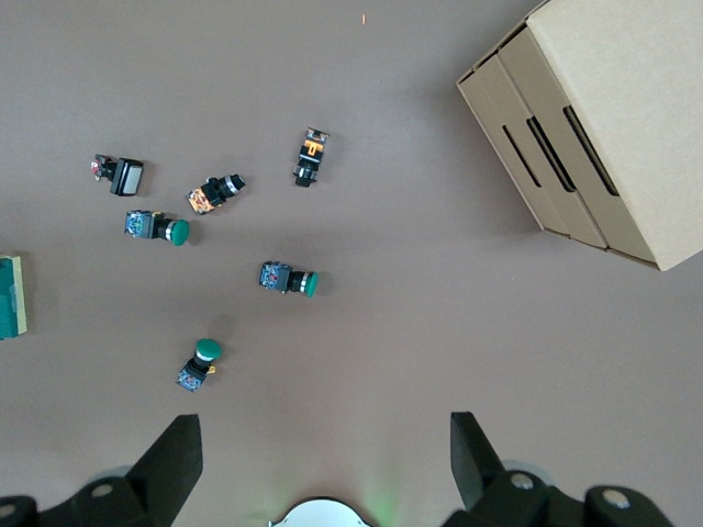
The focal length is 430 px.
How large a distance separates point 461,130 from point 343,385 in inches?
16.47

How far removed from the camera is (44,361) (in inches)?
26.12

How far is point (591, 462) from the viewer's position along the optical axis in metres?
0.694

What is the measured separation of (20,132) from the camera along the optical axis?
58.4 cm

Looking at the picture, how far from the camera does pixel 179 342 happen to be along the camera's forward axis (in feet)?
2.144

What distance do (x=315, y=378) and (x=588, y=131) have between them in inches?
19.63

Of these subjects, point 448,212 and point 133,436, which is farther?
point 133,436

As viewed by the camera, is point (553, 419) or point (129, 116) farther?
point (553, 419)

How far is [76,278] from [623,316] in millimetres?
825

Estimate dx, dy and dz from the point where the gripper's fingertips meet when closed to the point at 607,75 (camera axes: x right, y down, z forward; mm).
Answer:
(209, -209, 166)

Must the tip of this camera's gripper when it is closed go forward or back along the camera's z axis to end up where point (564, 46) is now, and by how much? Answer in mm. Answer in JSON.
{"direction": "forward", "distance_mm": 162}

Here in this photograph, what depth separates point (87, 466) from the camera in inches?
27.82

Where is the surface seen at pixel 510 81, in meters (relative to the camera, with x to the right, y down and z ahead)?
(0.152, -0.179, 0.411)

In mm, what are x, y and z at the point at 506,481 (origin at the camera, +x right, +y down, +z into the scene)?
(38, 54, 104)

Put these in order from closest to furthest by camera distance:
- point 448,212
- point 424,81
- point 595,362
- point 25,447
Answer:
point 424,81 < point 448,212 < point 595,362 < point 25,447

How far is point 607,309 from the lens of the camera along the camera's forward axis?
2.080 ft

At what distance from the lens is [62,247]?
2.036 ft

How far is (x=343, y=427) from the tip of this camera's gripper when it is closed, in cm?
55.9

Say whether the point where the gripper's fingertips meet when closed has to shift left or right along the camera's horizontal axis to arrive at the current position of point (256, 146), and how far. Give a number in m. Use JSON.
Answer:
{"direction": "left", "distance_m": 0.124}

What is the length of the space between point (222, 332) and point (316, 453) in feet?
0.838

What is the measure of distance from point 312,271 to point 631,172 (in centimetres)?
40.0

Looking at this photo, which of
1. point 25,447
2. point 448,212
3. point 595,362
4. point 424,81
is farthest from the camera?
point 25,447

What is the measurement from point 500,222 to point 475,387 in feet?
0.854

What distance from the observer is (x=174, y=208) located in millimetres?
606

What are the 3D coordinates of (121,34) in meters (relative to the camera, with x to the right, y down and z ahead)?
(-0.307, -0.305, 0.555)

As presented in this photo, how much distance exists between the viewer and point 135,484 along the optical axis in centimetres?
11.2

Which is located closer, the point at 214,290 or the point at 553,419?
the point at 214,290
